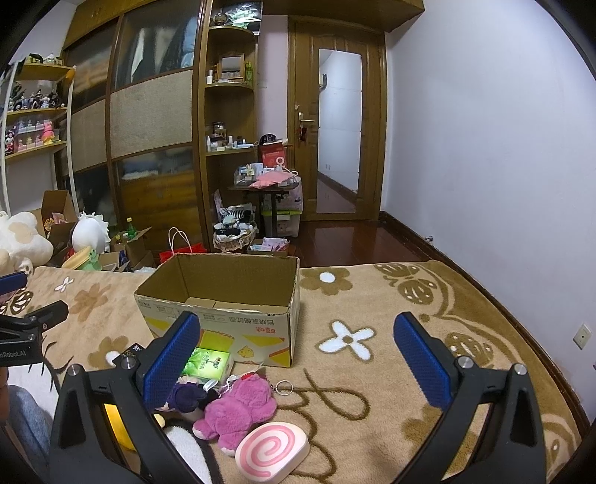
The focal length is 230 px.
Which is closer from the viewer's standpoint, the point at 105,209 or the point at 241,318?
the point at 241,318

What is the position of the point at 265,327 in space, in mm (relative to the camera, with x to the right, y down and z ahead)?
(-39, 98, 270)

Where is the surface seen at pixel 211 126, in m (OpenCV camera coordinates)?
(-0.568, -0.802, 1.299)

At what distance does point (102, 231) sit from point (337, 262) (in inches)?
56.39

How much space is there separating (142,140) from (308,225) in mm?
1549

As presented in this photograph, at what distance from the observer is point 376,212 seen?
87.40 inches

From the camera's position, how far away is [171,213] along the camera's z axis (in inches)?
55.70

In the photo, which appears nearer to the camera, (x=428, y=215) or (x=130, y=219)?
(x=130, y=219)

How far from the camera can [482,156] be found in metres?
0.919

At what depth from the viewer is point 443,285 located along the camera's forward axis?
0.476 m

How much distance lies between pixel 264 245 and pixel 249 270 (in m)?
1.026

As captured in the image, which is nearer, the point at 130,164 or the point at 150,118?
the point at 150,118

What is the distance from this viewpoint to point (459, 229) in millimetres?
1209

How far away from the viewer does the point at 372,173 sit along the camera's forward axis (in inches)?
79.89

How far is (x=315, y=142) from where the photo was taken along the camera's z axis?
72.61 inches

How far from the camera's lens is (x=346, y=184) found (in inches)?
82.67

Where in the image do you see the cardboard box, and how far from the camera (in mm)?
(238, 328), 275 mm

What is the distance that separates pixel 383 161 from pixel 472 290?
1826mm
